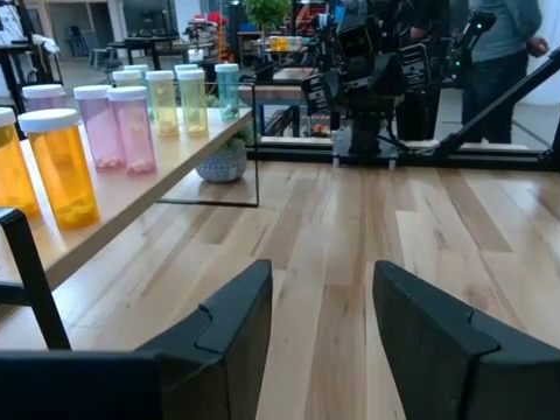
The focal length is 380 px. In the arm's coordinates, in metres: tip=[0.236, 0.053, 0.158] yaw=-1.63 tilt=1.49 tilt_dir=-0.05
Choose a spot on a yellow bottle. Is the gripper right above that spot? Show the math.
Yellow bottle: at (48, 124)
Spot straight below the gripper: below the image
Gap right in the image ~ -0.130 m
Gap up in the image ~ 0.090 m
Image right, in the arm's axes = (cos(yaw), sin(yaw)) = (cos(-1.63), sin(-1.63)) = (-0.059, -0.998)
Image up, in the arm's axes = (-sin(yaw), cos(yaw)) = (0.998, -0.059)
Move = gap right * image right + gap up * image up = -0.130 * (-0.059, -0.998) + 0.090 * (0.998, -0.059) = (0.097, 0.124) m
Target = tip + move = (0.236, 0.053) + (0.097, 0.124) = (0.333, 0.177) m
Distance to move = sqrt(0.097**2 + 0.124**2) = 0.157 m
Lined up (within 0.02 m)? 0.157 >= 0.02, so no
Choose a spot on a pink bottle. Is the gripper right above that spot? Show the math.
Pink bottle: at (127, 98)
Spot straight below the gripper: below the image
Gap right in the image ~ -0.129 m
Gap up in the image ~ 0.183 m
Image right, in the arm's axes = (cos(yaw), sin(yaw)) = (cos(-1.63), sin(-1.63)) = (-0.059, -0.998)
Image up, in the arm's axes = (-sin(yaw), cos(yaw)) = (0.998, -0.059)
Move = gap right * image right + gap up * image up = -0.129 * (-0.059, -0.998) + 0.183 * (0.998, -0.059) = (0.190, 0.118) m
Target = tip + move = (0.236, 0.053) + (0.190, 0.118) = (0.426, 0.171) m
Distance to move = sqrt(0.190**2 + 0.118**2) = 0.224 m
Lined up (within 0.02 m)? 0.224 >= 0.02, so no
